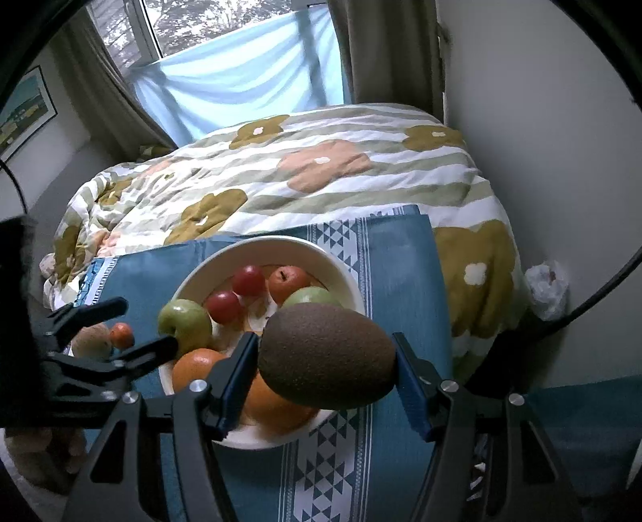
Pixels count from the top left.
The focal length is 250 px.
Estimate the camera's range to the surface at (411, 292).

Roughly 0.217 metres.

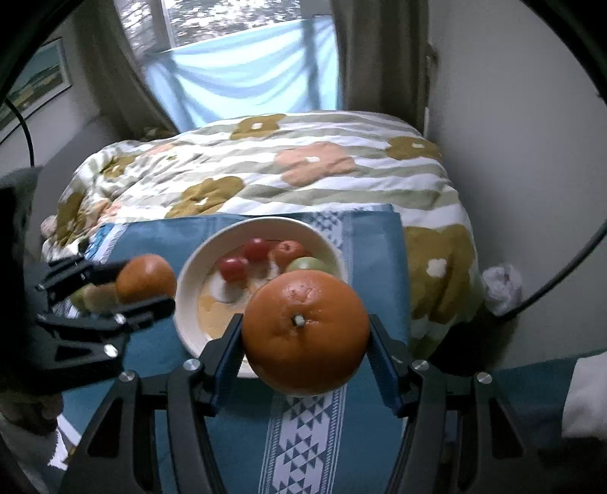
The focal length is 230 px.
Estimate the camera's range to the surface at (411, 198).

Roughly 0.599 metres.

